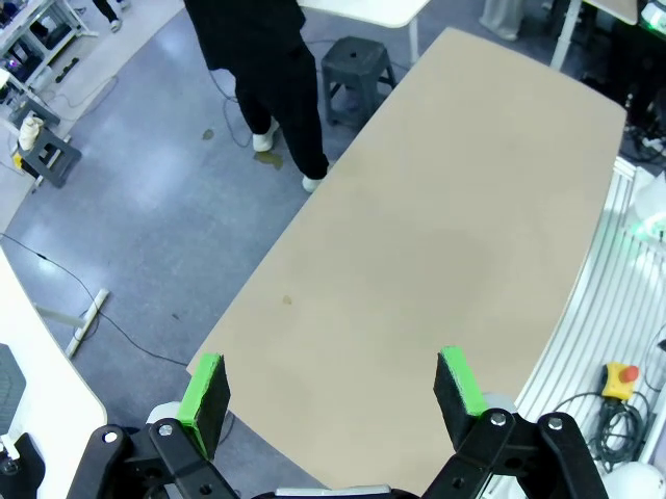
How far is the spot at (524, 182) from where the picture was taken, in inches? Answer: Roughly 30.3 in.
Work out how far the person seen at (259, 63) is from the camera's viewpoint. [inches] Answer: Roughly 42.8 in.
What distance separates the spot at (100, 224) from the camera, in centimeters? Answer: Roughly 214.3 cm.
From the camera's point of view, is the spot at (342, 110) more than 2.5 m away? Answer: No.
